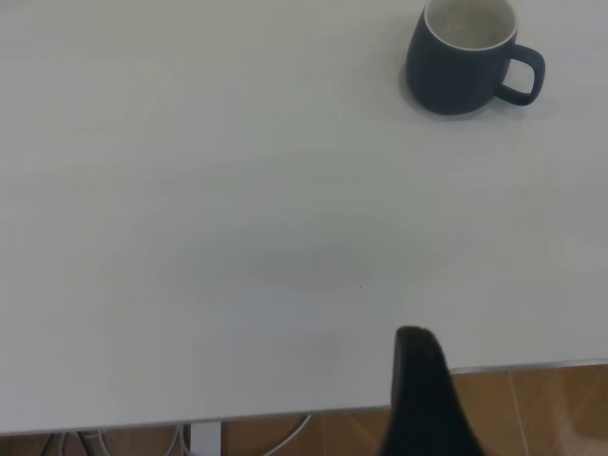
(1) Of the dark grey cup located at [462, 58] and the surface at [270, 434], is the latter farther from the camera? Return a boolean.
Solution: True
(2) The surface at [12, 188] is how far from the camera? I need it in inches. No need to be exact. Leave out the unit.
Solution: 19
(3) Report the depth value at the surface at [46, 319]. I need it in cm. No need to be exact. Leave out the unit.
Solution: 43
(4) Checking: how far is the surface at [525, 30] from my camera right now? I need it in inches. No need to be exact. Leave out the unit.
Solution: 22
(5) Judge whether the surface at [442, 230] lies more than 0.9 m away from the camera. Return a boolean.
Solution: False
